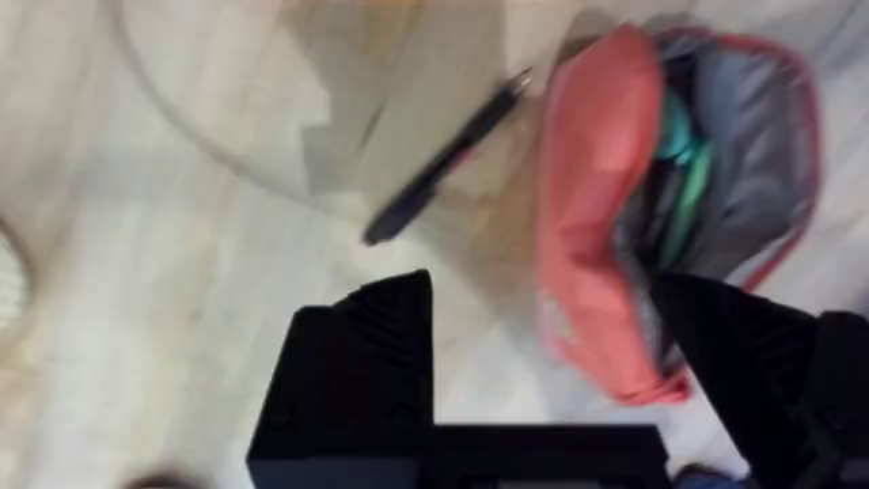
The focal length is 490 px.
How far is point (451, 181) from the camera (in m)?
0.308
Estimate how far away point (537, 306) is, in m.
0.355
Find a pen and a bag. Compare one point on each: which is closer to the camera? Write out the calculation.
Pen: pixel (409, 203), depth ≈ 30.5 cm
Bag: pixel (731, 223), depth ≈ 26.6 cm
Compare the depths: 26.6 < 30.5
Closer: bag
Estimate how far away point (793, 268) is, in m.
0.368
